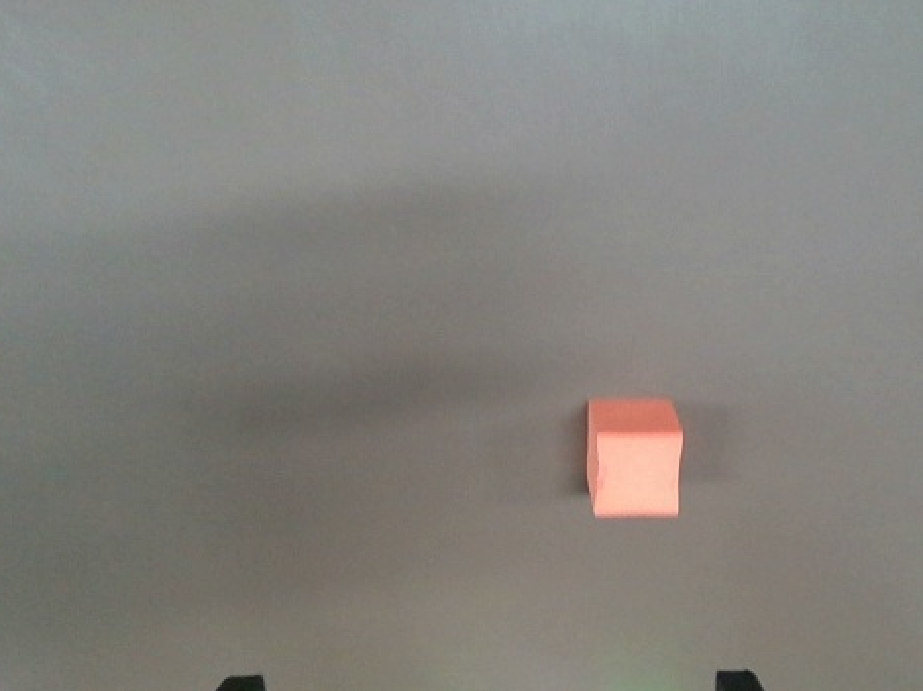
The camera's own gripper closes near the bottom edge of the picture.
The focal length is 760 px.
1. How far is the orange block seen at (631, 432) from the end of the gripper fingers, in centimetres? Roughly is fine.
I'd put it at 35 cm.
